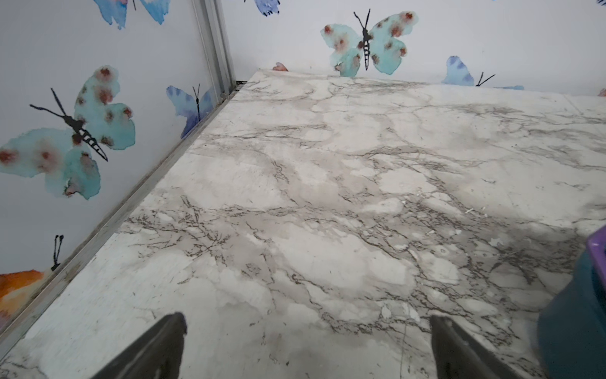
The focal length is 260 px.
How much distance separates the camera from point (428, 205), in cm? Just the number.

25.2

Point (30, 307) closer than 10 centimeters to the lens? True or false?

false

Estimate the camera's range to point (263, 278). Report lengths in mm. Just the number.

206

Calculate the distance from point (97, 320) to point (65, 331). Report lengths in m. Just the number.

0.020

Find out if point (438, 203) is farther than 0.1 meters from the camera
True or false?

true

